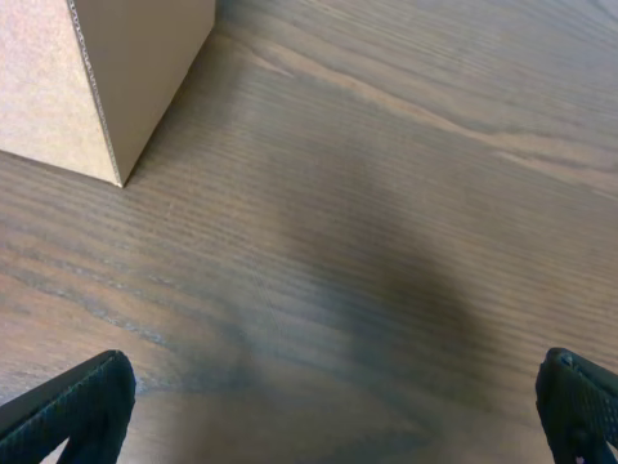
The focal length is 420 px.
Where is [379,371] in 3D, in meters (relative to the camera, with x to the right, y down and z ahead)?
(0.031, 0.062, 0.184)

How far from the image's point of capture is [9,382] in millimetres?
154

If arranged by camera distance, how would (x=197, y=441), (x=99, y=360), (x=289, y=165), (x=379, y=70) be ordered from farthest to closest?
(x=379, y=70)
(x=289, y=165)
(x=197, y=441)
(x=99, y=360)

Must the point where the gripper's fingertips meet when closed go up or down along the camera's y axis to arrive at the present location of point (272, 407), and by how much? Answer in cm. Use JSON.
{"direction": "down", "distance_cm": 3.6}

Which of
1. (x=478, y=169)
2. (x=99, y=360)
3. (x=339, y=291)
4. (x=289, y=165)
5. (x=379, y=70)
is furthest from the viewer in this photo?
(x=379, y=70)

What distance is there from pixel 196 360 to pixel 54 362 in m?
0.051

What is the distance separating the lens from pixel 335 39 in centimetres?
29.0

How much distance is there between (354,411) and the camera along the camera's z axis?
17.4 cm

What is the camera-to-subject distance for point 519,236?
0.787 ft

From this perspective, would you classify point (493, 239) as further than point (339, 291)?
Yes

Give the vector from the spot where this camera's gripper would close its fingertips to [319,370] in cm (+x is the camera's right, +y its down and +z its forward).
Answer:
(0.0, 2.5, 8.4)

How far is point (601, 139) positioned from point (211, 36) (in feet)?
0.957

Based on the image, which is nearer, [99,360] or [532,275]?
[99,360]

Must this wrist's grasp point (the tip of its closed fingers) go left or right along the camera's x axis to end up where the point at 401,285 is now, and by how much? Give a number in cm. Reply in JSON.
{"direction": "right", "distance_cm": 4.1}

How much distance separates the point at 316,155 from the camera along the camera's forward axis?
235 mm

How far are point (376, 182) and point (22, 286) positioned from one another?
17.2cm

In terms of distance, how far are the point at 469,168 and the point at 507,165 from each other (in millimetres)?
31

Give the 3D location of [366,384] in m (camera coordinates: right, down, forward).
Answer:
(0.025, 0.066, 0.180)

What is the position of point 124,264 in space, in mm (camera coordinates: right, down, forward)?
(-79, 14, 183)

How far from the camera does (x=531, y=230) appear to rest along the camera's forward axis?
24.5cm

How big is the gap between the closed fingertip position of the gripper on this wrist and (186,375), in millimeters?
93

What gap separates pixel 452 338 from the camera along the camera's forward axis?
0.654 feet

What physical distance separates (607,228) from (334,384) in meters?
0.212

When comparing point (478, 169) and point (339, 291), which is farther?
point (478, 169)

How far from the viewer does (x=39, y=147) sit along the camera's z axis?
0.614ft

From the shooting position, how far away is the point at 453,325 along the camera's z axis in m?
0.203

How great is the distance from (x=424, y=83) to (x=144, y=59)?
0.616ft
